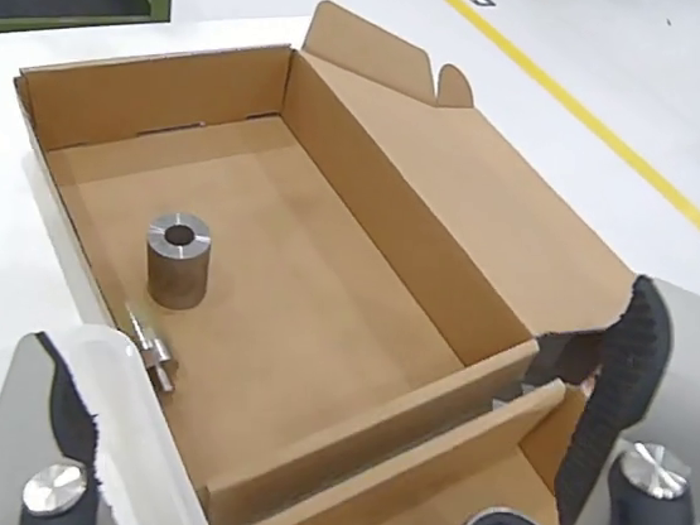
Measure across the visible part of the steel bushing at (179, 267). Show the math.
True size ≈ 6.0 cm
Edge pixels: (179, 213), (179, 309)
Size in pixels = 309 - 213 = 96 px
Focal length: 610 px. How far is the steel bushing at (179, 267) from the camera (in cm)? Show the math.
Depth = focal length × true size / size in pixels = 610 × 6.0 / 96 = 38.1 cm
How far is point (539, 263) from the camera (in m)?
0.447
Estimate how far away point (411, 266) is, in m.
0.440
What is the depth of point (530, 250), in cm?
45.6
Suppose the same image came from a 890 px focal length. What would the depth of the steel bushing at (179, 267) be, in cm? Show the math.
Depth = focal length × true size / size in pixels = 890 × 6.0 / 96 = 55.6 cm
